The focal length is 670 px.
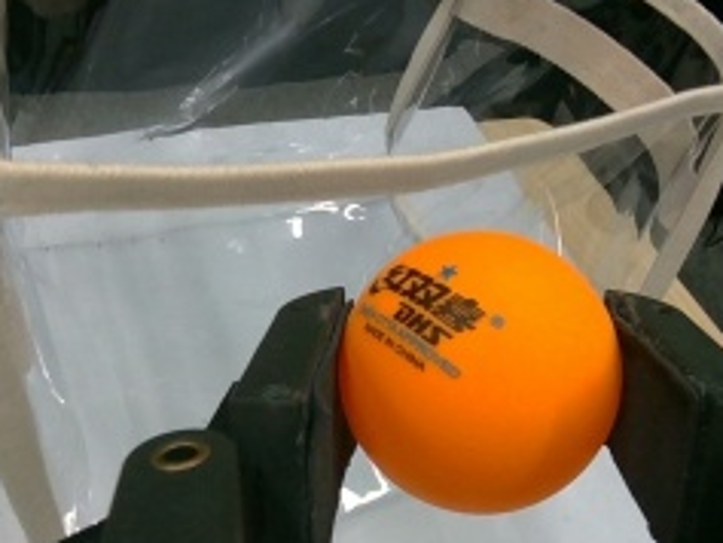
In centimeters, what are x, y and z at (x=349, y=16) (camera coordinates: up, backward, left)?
(11.3, -30.2, 0.5)

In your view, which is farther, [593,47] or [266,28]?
[593,47]

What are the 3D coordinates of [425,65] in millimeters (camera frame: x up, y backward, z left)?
(110, -358, -35)

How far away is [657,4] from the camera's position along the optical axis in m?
0.288

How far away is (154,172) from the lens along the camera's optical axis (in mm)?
125

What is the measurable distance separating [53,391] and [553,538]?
25.4 centimetres

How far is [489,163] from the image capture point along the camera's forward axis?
161 mm

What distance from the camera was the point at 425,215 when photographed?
452 millimetres

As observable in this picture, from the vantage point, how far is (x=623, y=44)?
307 millimetres

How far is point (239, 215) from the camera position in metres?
0.423

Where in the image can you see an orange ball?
(477, 391)

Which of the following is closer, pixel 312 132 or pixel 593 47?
pixel 593 47

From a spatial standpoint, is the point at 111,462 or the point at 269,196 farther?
the point at 111,462

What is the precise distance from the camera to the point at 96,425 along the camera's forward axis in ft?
1.051

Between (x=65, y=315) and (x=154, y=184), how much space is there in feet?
0.851

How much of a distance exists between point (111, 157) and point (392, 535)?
28.9cm

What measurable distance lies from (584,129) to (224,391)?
0.233 m

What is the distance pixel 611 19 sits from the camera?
304 millimetres
